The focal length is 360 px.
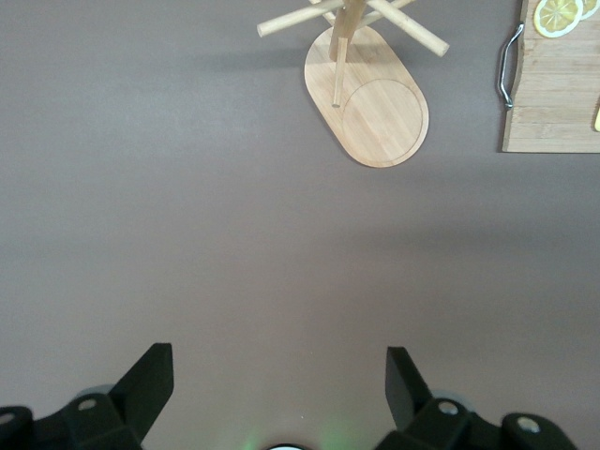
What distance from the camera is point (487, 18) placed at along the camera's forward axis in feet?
1.68

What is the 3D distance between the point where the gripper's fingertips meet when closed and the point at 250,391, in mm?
562

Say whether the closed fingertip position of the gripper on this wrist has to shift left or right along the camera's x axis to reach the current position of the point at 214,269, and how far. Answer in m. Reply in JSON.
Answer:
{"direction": "left", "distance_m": 0.138}

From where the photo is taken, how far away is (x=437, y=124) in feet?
1.79

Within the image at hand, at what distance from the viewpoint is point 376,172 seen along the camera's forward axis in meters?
0.57

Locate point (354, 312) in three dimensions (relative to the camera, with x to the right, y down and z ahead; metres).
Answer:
(0.089, 0.144, 0.624)

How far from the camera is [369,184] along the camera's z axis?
57.0 cm

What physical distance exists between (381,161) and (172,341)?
18.62 inches

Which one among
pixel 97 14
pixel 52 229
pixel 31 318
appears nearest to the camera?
pixel 97 14

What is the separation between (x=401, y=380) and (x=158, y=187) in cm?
53.7

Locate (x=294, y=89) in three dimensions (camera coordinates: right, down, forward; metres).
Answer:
(-0.012, -0.207, 0.538)

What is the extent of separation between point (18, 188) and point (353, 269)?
0.56 metres

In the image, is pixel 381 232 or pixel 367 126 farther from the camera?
pixel 381 232

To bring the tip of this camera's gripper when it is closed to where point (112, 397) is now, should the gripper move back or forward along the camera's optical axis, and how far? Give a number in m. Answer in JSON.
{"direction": "back", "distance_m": 0.049}

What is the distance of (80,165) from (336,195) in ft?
1.34

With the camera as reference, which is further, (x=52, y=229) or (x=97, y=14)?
(x=52, y=229)

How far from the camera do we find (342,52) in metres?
0.39

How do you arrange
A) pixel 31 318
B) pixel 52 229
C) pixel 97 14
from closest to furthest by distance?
pixel 97 14
pixel 52 229
pixel 31 318

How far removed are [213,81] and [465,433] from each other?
0.55 metres

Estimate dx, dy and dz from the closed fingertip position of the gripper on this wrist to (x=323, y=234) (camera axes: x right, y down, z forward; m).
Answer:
(0.044, -0.053, 0.427)

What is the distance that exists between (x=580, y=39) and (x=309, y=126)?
394 millimetres

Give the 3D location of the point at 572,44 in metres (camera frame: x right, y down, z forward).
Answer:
(0.376, -0.258, 0.504)

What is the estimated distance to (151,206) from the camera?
23.04 inches

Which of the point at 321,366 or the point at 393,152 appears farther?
the point at 321,366

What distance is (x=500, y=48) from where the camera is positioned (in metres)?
0.52

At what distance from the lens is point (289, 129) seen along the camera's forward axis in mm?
553

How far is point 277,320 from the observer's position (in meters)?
0.63
